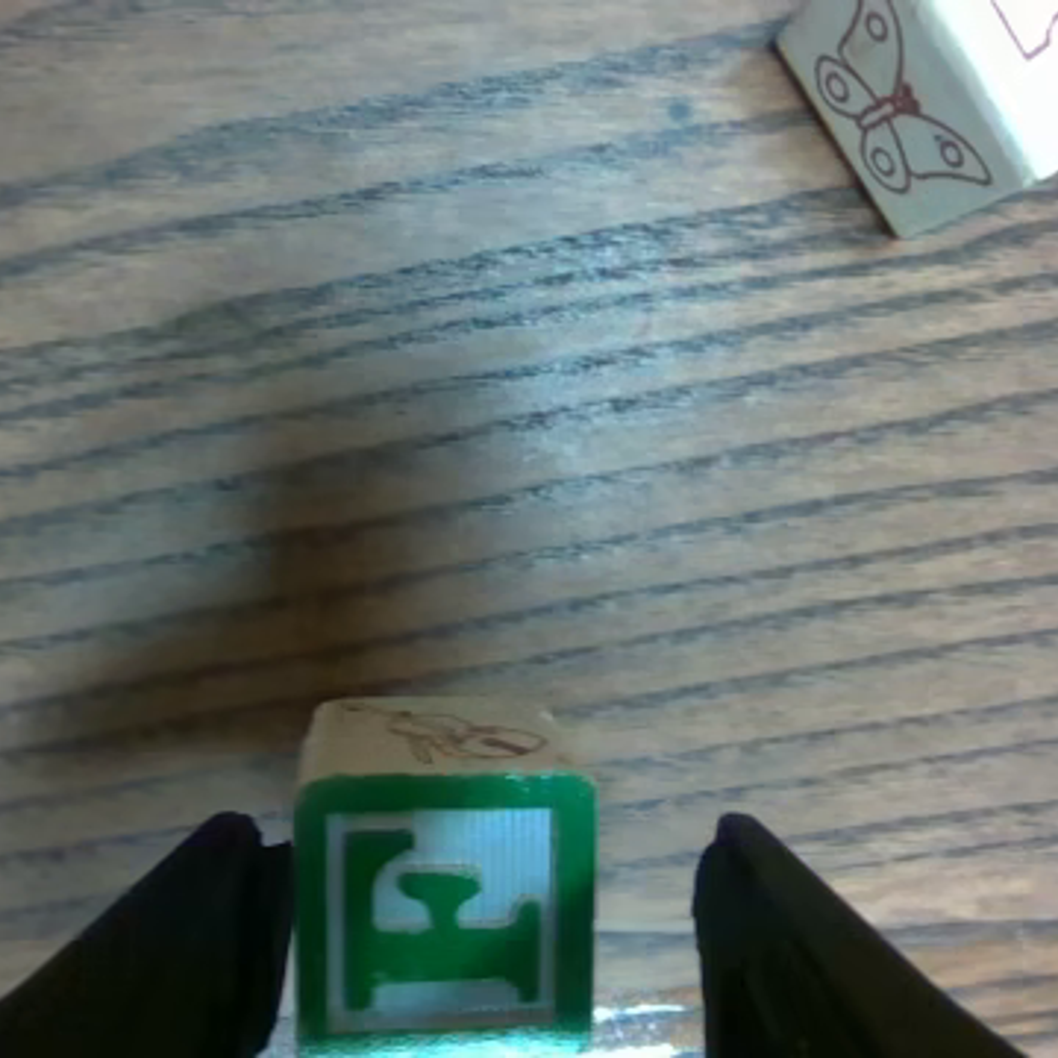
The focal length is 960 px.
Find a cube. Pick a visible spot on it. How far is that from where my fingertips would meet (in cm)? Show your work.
Where the fingertips would meet: pixel (451, 868), depth ≈ 9.5 cm
Cube: pixel (448, 794), depth ≈ 8.4 cm
Forward = object depth − fingertip depth = 8.4 − 9.5 = -1.1 cm
Right of the fingertips ≈ 0.0 cm
Down from the fingertips ≈ -1.1 cm
Distance = √(forward² + right² + down²) = √((-1.1)² + 0.0² + (-1.1)²) = 1.6 cm
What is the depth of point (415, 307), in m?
0.120
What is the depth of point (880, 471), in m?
0.126
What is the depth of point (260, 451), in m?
0.120
